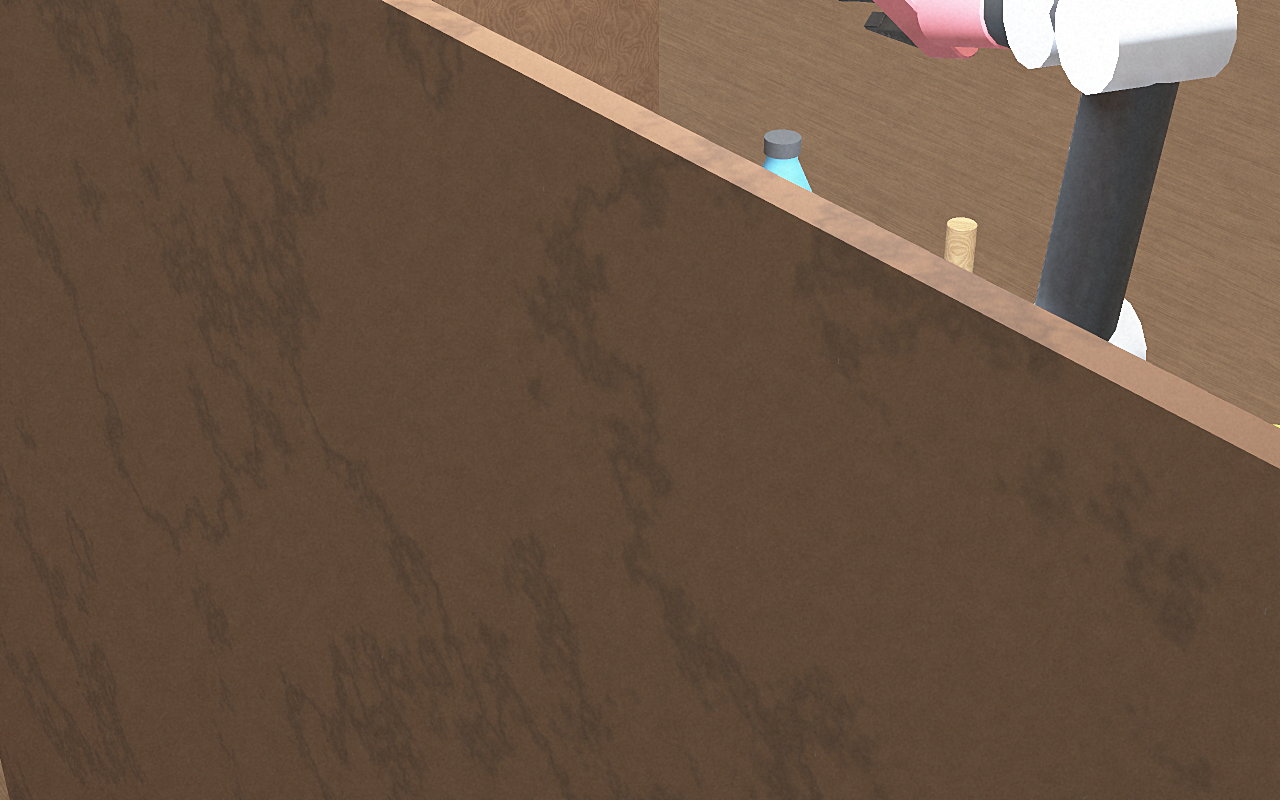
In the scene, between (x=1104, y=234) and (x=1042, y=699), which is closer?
(x=1042, y=699)

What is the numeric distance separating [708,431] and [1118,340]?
0.578 metres

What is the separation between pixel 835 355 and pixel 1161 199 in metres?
3.406

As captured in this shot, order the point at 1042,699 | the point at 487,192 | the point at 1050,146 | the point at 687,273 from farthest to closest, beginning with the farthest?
1. the point at 1050,146
2. the point at 487,192
3. the point at 687,273
4. the point at 1042,699

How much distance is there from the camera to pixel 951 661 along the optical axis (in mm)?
774

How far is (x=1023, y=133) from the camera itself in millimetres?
4298

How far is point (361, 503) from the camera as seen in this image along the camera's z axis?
121.2 centimetres

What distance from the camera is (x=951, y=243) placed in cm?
168.9

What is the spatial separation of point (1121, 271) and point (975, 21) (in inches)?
10.50

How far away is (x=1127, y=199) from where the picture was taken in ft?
4.147

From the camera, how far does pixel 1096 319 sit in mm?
1327

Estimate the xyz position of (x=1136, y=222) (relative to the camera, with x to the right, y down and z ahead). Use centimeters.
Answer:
(33.1, -11.8, 128.2)

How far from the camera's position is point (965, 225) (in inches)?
66.38

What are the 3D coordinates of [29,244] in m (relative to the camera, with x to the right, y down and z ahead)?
(-0.510, -0.130, 1.610)

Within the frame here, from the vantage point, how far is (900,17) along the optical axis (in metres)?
1.549

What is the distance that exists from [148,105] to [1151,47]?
2.140ft

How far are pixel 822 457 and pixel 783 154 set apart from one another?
30.35 inches

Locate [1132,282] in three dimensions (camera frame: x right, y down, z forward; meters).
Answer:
(0.942, -0.225, 3.683)

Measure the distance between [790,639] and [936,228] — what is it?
3.103 meters

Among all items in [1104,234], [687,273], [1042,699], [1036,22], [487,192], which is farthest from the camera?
[1036,22]

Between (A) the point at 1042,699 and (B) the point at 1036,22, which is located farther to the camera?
(B) the point at 1036,22

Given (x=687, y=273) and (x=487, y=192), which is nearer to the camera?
(x=687, y=273)

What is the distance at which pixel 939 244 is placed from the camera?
382.5 cm
